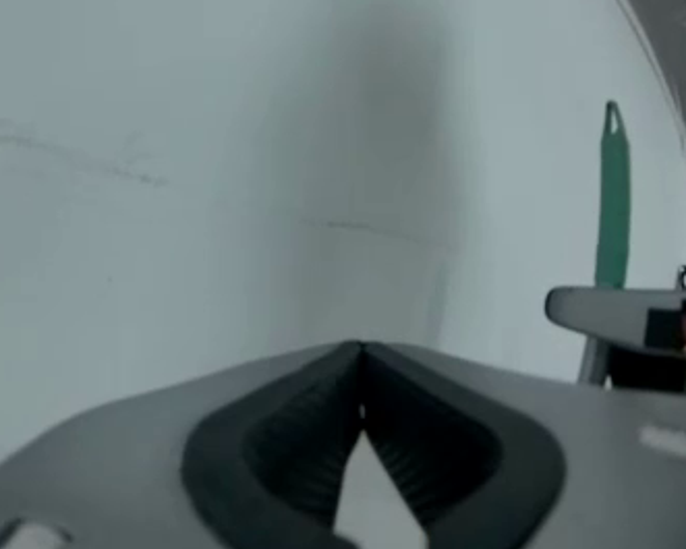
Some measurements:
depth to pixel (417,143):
27cm
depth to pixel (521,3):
33cm
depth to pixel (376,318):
28cm
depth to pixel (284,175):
21cm
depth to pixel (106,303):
18cm
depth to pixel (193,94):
17cm
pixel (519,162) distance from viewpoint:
35cm
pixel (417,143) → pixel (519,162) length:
18cm
